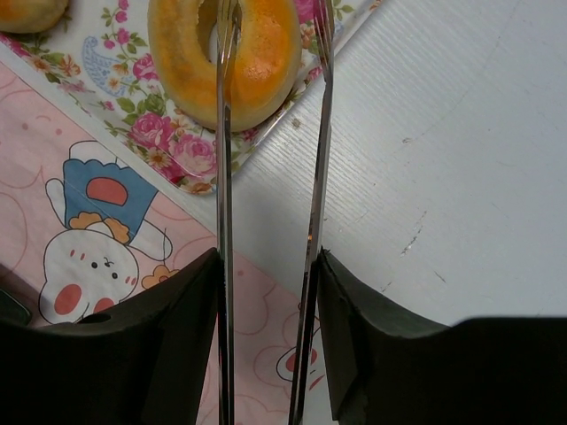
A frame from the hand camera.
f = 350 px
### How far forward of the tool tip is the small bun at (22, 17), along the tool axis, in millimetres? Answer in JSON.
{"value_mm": 126}

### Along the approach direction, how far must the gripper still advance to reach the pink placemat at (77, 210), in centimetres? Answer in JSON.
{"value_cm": 6.6}

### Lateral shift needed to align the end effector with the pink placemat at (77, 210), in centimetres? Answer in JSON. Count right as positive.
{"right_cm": -13.2}

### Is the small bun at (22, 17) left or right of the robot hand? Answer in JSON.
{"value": "left"}

